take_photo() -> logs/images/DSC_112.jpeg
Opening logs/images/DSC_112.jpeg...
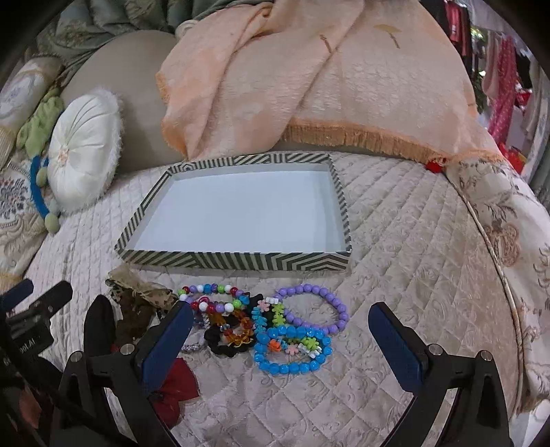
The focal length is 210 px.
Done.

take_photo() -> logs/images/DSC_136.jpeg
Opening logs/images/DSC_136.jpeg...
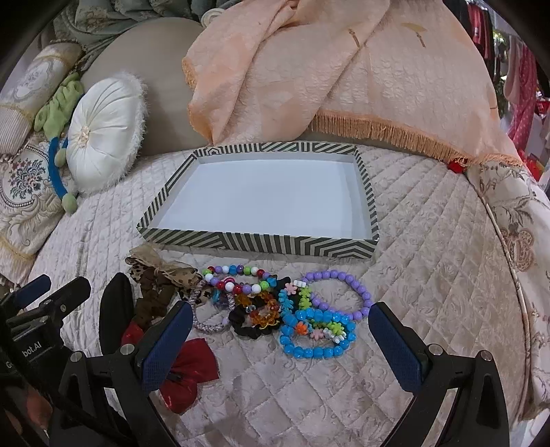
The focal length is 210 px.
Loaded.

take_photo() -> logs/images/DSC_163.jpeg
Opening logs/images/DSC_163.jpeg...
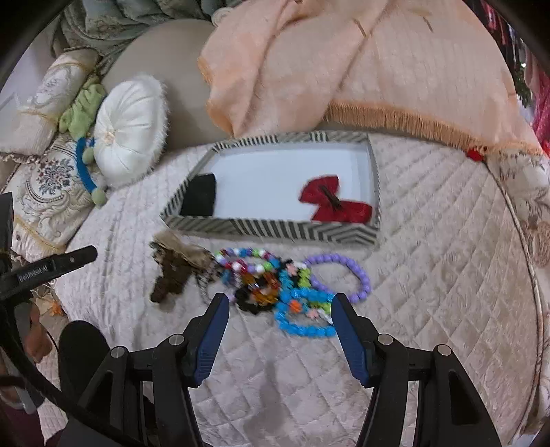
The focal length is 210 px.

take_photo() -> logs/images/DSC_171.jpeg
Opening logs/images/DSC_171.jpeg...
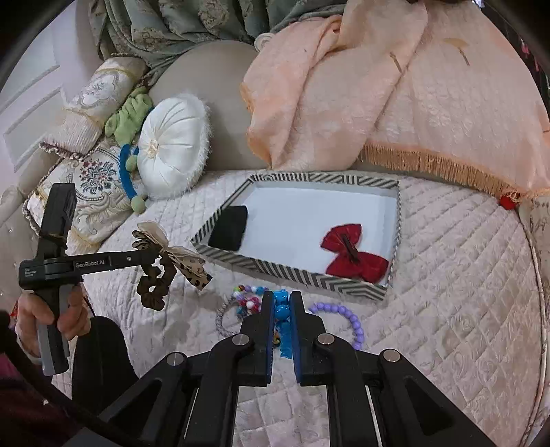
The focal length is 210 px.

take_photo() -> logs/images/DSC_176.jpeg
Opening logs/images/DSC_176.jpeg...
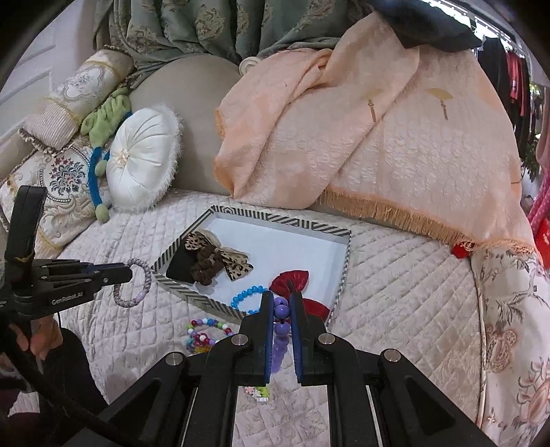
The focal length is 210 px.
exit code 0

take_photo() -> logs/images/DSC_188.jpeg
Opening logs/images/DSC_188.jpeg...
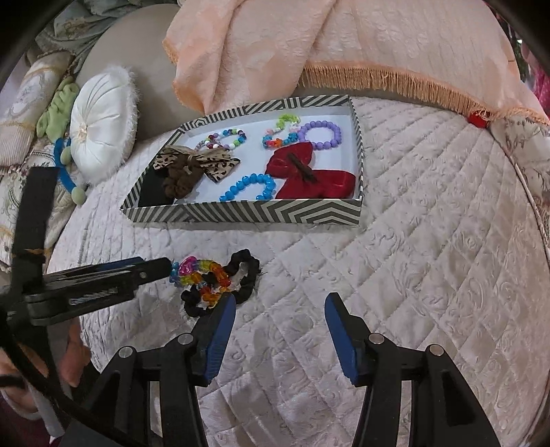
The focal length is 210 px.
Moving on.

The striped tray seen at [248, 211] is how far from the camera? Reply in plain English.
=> Seen from the camera, the striped tray seen at [248, 211] lies at a depth of 197 millimeters.
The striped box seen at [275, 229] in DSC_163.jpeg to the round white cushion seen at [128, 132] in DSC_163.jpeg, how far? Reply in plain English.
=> The estimated distance from the round white cushion seen at [128, 132] in DSC_163.jpeg to the striped box seen at [275, 229] in DSC_163.jpeg is 554 millimeters.
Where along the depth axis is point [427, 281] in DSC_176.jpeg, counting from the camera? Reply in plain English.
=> The range from the camera to point [427, 281] in DSC_176.jpeg is 327 millimeters.
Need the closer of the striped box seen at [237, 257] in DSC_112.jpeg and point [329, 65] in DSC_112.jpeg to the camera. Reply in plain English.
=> Of the two, the striped box seen at [237, 257] in DSC_112.jpeg and point [329, 65] in DSC_112.jpeg, the one nearest the camera is the striped box seen at [237, 257] in DSC_112.jpeg.
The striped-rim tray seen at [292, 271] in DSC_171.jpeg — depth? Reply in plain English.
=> From the look of it, the striped-rim tray seen at [292, 271] in DSC_171.jpeg is 265 millimeters from the camera.
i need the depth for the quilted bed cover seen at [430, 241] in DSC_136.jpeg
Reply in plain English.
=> Along the camera's viewing axis, the quilted bed cover seen at [430, 241] in DSC_136.jpeg is 240 millimeters out.
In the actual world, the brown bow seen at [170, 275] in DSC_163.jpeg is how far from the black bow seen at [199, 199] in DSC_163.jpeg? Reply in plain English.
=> A straight line from the brown bow seen at [170, 275] in DSC_163.jpeg to the black bow seen at [199, 199] in DSC_163.jpeg would be 132 millimeters long.
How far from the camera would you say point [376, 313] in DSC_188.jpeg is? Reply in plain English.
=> The camera depth at point [376, 313] in DSC_188.jpeg is 141 millimeters.
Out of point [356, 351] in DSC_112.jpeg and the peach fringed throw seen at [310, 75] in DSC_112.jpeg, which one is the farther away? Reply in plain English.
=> Of point [356, 351] in DSC_112.jpeg and the peach fringed throw seen at [310, 75] in DSC_112.jpeg, the more remote from the camera is the peach fringed throw seen at [310, 75] in DSC_112.jpeg.
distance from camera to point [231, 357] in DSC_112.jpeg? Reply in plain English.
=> The range from the camera to point [231, 357] in DSC_112.jpeg is 179 millimeters.
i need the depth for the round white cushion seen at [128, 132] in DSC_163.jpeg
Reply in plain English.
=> The round white cushion seen at [128, 132] in DSC_163.jpeg has a depth from the camera of 439 millimeters.
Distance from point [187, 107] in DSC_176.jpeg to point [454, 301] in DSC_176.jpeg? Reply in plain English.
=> The actual distance between point [454, 301] in DSC_176.jpeg and point [187, 107] in DSC_176.jpeg is close to 868 millimeters.
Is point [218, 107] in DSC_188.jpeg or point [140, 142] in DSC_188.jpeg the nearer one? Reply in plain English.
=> Checking point [218, 107] in DSC_188.jpeg against point [140, 142] in DSC_188.jpeg, the one with less depth is point [218, 107] in DSC_188.jpeg.
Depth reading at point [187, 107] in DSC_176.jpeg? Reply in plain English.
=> Measured from the camera, point [187, 107] in DSC_176.jpeg is 535 millimeters away.
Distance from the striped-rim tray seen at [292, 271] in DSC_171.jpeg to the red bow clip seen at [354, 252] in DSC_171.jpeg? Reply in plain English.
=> The red bow clip seen at [354, 252] in DSC_171.jpeg and the striped-rim tray seen at [292, 271] in DSC_171.jpeg sit about 86 millimeters from each other.
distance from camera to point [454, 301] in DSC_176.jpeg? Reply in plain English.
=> From where the picture was taken, point [454, 301] in DSC_176.jpeg is about 287 millimeters away.
